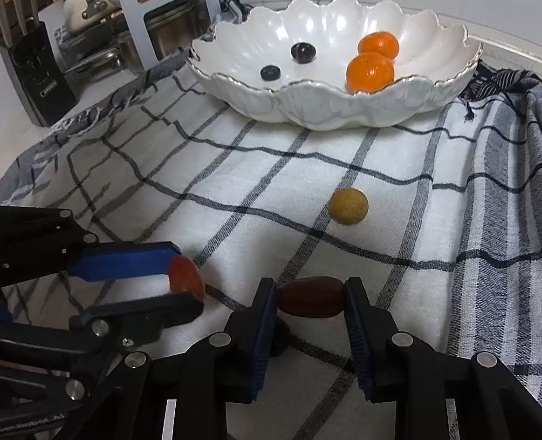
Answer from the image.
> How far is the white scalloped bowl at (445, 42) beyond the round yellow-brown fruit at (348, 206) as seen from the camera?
Approximately 6.2 centimeters.
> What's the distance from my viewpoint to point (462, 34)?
19.7 centimeters or so.
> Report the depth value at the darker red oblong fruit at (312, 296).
Depth: 11.9 centimeters.
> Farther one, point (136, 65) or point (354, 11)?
Point (136, 65) is the farther one.
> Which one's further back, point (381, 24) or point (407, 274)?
Point (381, 24) is further.
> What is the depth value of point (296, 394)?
That's 12.0 centimeters.
